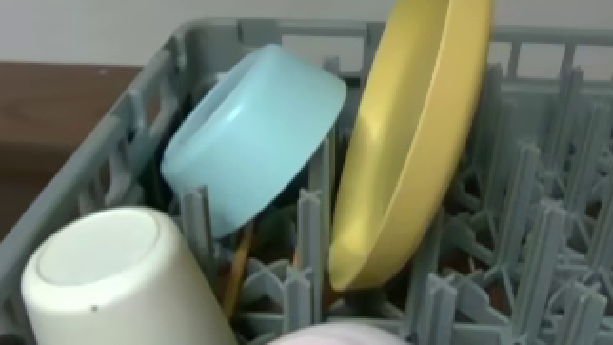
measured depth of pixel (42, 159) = 47 centimeters
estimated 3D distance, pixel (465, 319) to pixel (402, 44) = 16 centimeters
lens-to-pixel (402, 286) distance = 34 centimeters
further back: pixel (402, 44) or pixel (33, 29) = Pixel (33, 29)
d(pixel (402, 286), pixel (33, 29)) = 49 centimeters
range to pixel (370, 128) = 39 centimeters
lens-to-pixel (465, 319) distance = 33 centimeters
